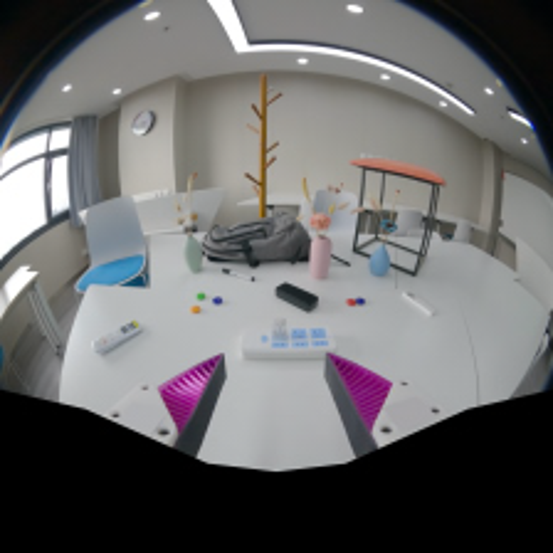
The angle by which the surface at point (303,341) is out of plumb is 88 deg.
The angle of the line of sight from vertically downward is 61 deg.
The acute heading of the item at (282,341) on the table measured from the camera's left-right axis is 0 deg.
